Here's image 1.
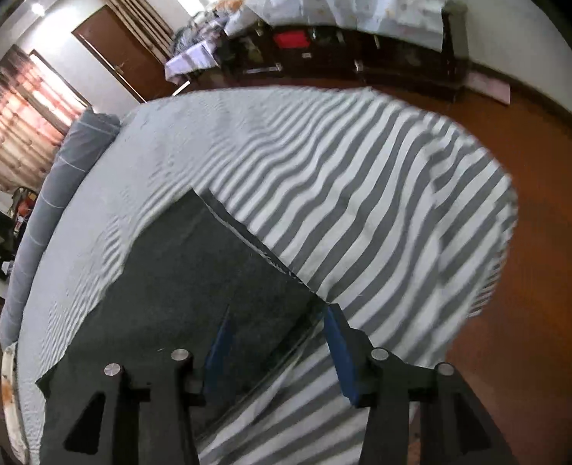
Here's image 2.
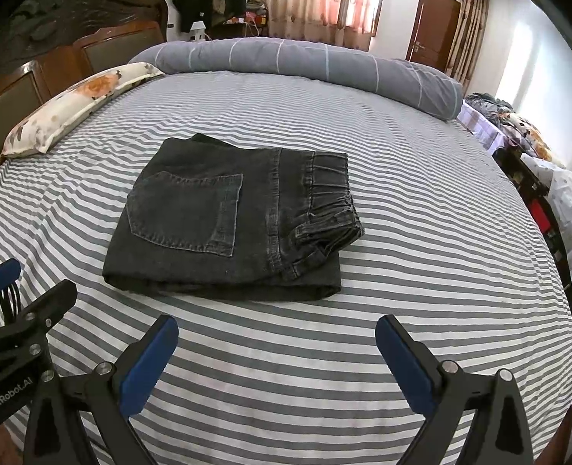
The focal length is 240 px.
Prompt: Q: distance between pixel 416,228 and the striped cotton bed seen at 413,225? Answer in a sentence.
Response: The striped cotton bed seen at 413,225 lies at a distance from pixel 416,228 of about 0.6 centimetres.

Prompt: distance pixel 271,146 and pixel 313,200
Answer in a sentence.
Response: The segment joining pixel 271,146 and pixel 313,200 has a length of 17.2 centimetres.

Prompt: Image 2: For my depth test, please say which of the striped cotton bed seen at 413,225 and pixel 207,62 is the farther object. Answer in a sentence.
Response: Of the striped cotton bed seen at 413,225 and pixel 207,62, the one farther from the camera is pixel 207,62.

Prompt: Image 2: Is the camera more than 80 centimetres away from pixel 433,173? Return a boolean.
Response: false

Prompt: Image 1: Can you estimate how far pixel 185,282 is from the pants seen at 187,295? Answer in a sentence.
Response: A string stretched from the pants seen at 187,295 to pixel 185,282 would measure 1.1 centimetres.

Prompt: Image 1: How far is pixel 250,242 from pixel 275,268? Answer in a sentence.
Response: In the real scene, pixel 250,242 and pixel 275,268 are separated by 2.9 centimetres, point to point.

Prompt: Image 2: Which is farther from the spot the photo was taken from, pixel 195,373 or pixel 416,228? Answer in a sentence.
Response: Comparing how far pixel 195,373 and pixel 416,228 are from the camera, the farther is pixel 416,228.

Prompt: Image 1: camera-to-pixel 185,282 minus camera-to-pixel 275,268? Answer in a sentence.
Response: The front-to-back separation from pixel 275,268 back to pixel 185,282 is 2.3 centimetres.

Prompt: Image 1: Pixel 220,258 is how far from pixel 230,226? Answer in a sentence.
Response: The distance from pixel 230,226 to pixel 220,258 is 2.6 centimetres.

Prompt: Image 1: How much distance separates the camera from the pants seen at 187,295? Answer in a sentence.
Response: The distance from the camera to the pants seen at 187,295 is 15.9 centimetres.

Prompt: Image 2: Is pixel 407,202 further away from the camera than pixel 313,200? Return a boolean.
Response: true

